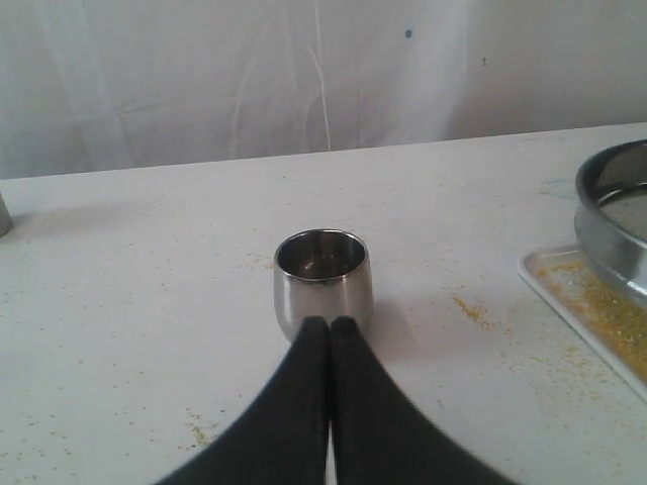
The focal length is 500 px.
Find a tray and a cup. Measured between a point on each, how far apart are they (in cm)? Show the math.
Tray: pixel (610, 322), depth ≈ 37.9 cm
Cup: pixel (321, 267), depth ≈ 38.6 cm
Difference across the image ≈ 22.1 cm
Depth difference = 38.6 − 37.9 = 0.7 cm
Distance = √(difference across the image² + depth difference²) = √(22.1² + 0.7²) = 22.1 cm
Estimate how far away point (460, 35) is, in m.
0.717
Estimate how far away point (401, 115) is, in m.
0.773
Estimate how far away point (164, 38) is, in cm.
70.4
